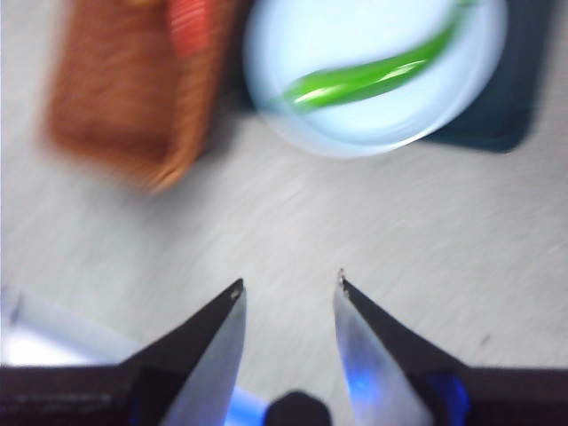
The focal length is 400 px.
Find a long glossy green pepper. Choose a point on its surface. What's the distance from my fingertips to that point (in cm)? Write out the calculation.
Where the fingertips would meet: at (294, 307), depth ~ 12.3 cm
Long glossy green pepper: at (324, 88), depth ~ 33.6 cm
Ahead = object depth - fingertip depth = 33.6 - 12.3 = 21.3 cm
Right of the fingertips ~ 2.7 cm
Down from the fingertips ~ -13.3 cm
Straight-line distance = sqrt(ahead**2 + right**2 + down**2) = sqrt(21.3**2 + 2.7**2 + (-13.3)**2) = 25.3 cm
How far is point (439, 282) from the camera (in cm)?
33.0
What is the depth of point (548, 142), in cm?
30.7
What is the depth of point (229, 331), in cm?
10.3
